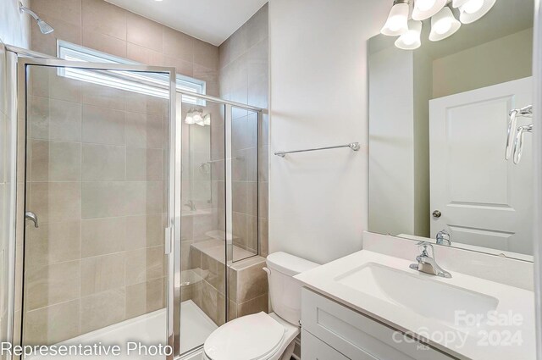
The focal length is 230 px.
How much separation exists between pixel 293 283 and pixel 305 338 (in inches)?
19.2

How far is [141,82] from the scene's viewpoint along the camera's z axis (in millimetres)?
1567

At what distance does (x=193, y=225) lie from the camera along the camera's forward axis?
175cm

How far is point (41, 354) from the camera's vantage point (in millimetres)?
1452

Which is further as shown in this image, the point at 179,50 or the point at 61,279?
the point at 179,50

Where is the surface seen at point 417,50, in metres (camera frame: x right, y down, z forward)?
(0.69, -0.61, 1.10)

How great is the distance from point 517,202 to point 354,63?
98 centimetres

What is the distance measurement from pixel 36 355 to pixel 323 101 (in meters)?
2.39

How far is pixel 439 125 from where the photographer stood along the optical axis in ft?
3.35

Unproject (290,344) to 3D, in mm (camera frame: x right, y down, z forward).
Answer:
(115, 992, 1403)

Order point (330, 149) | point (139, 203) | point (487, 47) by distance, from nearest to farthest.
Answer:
point (487, 47) → point (330, 149) → point (139, 203)

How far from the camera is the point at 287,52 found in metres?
1.75

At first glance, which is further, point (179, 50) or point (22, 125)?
point (179, 50)

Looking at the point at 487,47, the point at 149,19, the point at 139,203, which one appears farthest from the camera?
the point at 149,19

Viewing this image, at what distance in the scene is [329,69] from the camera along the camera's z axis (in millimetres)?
1453

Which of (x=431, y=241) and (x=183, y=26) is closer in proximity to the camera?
(x=431, y=241)

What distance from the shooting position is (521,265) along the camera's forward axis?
825 mm

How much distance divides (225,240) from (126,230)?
2.41 ft

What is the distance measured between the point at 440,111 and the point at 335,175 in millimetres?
594

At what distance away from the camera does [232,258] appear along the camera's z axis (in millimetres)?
1832

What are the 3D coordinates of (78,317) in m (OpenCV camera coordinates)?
(-1.33, 0.95, 1.60)

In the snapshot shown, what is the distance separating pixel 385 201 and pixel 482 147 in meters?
0.44

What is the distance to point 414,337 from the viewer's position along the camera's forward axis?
2.03 feet
